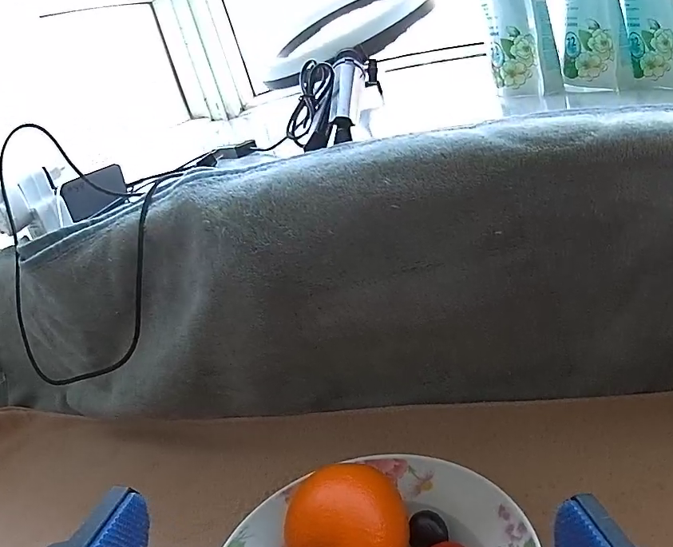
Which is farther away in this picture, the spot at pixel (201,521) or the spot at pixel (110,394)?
spot at pixel (110,394)
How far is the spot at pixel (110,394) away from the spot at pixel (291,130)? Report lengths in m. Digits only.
0.28
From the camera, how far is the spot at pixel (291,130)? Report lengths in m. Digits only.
0.37
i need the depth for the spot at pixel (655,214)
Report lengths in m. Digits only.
0.22
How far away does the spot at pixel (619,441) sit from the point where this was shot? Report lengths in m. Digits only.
0.25
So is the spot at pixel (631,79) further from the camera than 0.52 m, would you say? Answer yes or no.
No.
